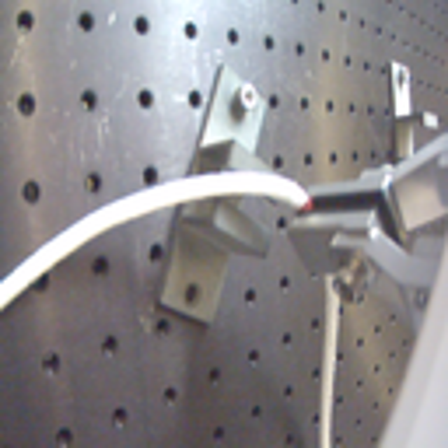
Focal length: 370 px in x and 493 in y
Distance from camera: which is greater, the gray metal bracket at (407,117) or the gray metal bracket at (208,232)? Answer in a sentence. It would be the gray metal bracket at (407,117).
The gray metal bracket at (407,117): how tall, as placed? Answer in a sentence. It's 2.9 centimetres tall.
